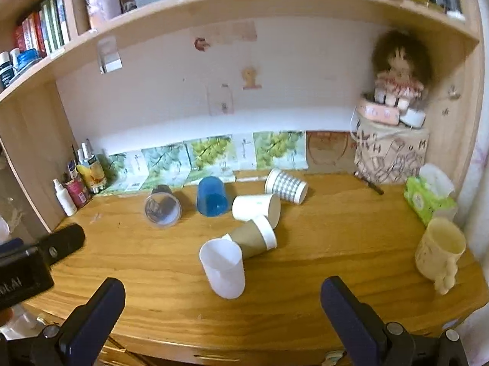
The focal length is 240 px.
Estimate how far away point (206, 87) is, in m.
0.603
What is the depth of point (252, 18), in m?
0.460
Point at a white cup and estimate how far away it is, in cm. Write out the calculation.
Location: (219, 255)
Edges: (204, 271), (243, 266)
Apparent size = sqrt((243 - 204)^2 + (271 - 266)^2) = 39 px
Physical size ≈ 5.7 cm
Depth = focal length * physical size / apparent size = 240 * 5.7 / 39 = 35.1 cm
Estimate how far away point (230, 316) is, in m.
0.354
